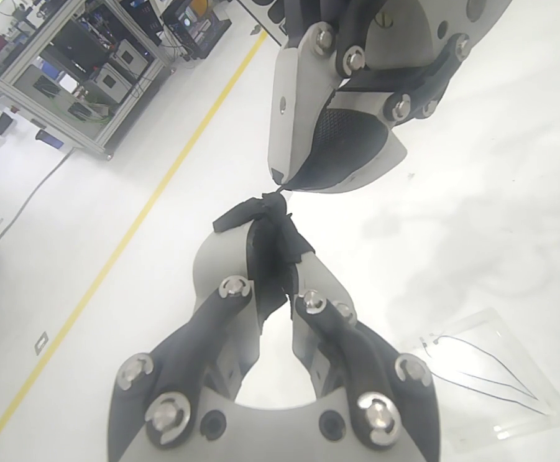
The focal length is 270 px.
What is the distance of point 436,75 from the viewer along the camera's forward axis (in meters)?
0.108

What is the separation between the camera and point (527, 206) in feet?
1.051

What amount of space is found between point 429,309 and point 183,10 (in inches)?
123.83

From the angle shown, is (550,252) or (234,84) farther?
(234,84)

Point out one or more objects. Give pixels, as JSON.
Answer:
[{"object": "black zip tie", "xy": [281, 188]}]

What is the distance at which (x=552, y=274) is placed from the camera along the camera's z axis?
0.284 meters

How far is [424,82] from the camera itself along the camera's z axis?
10.9cm

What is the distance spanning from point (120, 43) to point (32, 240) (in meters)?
2.133

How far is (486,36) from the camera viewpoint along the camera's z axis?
1.459 feet

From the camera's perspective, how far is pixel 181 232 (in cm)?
170.7

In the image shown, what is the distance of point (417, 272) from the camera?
34.8 centimetres

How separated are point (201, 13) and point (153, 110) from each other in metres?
0.994

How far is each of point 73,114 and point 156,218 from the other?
5.011 feet

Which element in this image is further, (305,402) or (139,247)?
(139,247)

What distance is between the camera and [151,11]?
2.557m

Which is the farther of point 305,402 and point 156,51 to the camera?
point 156,51

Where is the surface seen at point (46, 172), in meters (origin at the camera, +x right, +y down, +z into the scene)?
(-2.977, -0.743, 3.498)

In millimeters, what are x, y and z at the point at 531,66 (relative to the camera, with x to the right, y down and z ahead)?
(353, -231, 389)
